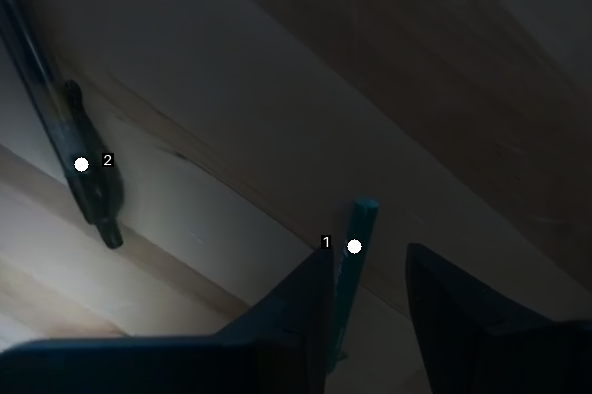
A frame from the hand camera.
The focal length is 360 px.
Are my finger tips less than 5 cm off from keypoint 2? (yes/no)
No.
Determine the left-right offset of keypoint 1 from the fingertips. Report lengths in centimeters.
0.4 cm to the left.
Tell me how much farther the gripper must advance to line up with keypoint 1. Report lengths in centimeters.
1.7 cm.
